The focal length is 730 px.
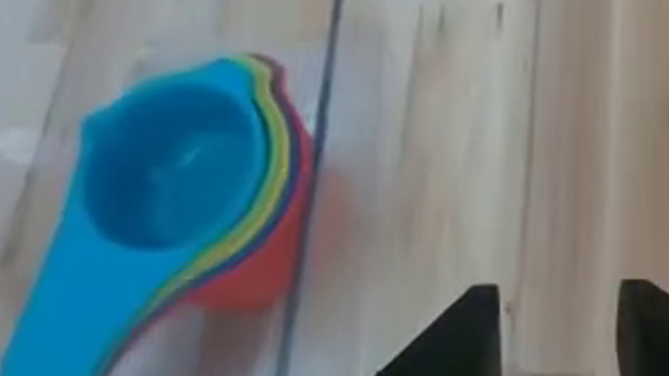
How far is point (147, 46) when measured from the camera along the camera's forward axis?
1.233 feet

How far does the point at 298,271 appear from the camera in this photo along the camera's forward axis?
299 mm

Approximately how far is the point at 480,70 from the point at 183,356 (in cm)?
17.0

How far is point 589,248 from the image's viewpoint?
27.0cm

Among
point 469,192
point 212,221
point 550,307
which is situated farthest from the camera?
point 469,192

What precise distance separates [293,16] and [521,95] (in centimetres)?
11.8

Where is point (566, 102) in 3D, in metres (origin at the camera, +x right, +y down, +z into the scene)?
(0.097, -0.036, 0.295)

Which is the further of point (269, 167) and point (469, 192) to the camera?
point (469, 192)

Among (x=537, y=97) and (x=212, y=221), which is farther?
(x=537, y=97)

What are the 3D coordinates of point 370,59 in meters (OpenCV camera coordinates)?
(0.017, -0.058, 0.333)

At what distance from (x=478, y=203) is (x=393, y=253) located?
0.040 metres

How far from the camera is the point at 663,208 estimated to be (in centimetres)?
26.6

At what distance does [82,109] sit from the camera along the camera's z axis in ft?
1.226

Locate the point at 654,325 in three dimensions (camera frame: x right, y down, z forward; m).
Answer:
(0.038, 0.017, 0.083)

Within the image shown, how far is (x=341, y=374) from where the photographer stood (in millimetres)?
285

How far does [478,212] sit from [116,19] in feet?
0.694

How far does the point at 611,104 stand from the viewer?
28.8 cm

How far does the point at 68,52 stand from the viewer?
1.276 ft

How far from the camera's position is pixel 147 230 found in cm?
25.5

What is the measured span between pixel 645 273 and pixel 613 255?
14mm

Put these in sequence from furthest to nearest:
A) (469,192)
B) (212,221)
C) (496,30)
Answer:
(496,30) > (469,192) > (212,221)

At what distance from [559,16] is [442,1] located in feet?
0.180
